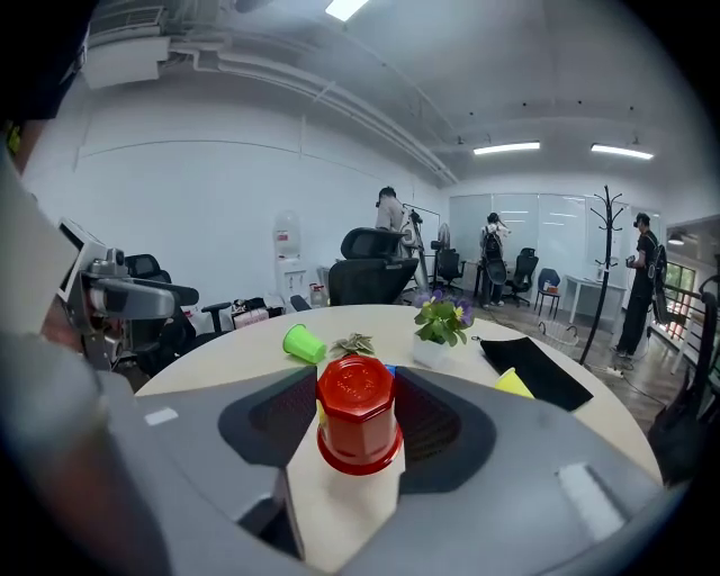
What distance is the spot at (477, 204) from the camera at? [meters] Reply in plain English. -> About 3.33 m.
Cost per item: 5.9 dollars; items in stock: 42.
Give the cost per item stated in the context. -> 5.9 dollars
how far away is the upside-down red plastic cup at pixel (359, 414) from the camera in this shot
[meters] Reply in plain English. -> The camera is 0.09 m from the upside-down red plastic cup at pixel (359, 414).
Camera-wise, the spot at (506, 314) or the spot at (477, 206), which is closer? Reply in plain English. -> The spot at (506, 314) is closer.
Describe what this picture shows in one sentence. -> A gripper holds an upside-down red cup over a round table with other cups and a potted plant, while people stand in the room behind.
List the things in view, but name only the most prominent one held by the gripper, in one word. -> Cup
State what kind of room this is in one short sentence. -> It looks like an office or workshop space with white walls and office chairs.
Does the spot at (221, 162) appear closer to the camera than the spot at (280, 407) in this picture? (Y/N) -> N
